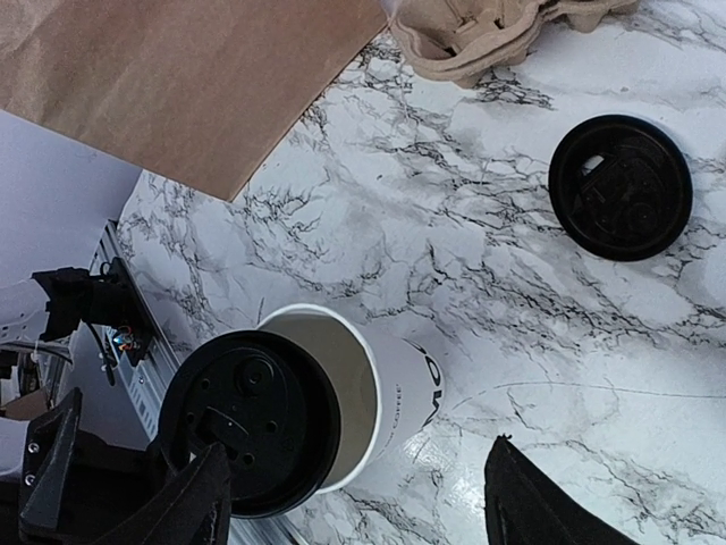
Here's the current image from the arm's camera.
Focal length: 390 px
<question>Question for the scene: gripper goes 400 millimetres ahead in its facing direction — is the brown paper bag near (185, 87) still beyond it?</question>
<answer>No.</answer>
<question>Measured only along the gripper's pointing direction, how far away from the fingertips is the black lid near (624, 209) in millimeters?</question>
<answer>128 millimetres.</answer>
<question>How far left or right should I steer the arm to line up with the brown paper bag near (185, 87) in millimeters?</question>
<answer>143 millimetres left.</answer>
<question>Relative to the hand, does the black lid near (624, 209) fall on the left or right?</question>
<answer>Right.</answer>
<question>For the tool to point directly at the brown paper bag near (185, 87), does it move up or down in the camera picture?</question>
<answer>Up.</answer>
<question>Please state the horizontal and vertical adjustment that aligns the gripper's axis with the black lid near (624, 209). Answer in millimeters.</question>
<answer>162 millimetres right / 35 millimetres up.</answer>
